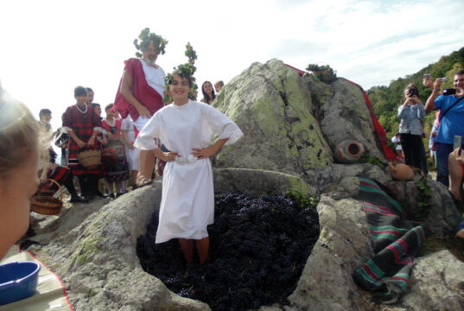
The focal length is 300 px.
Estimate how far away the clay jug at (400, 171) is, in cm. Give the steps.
Opposite edges: (390, 171), (413, 171)
Actual size ≈ 36.1 cm
Size in the image = 413 - 390 = 23 px
Distance = focal length * actual size / size in the image = 300 * 36.1 / 23 = 470.9 cm
